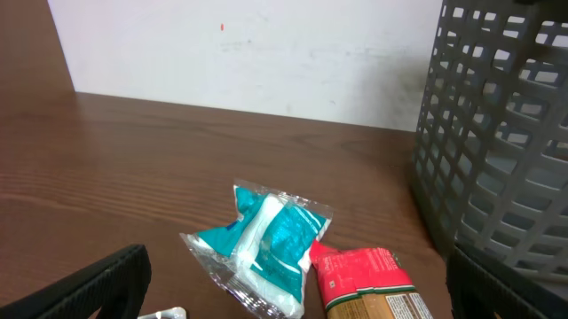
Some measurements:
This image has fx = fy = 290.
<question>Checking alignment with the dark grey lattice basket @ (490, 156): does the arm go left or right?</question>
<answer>right</answer>
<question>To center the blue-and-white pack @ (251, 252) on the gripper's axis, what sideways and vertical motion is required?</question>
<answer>left by 0.027 m and down by 0.095 m</answer>
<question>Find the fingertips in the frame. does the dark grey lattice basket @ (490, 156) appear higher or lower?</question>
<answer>higher</answer>
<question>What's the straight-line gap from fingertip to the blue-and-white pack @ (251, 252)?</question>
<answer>around 0.142 m</answer>
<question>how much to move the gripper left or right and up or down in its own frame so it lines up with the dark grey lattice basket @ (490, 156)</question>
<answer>right by 0.163 m and down by 0.025 m</answer>
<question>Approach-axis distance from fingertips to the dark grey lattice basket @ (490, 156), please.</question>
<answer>around 0.135 m</answer>
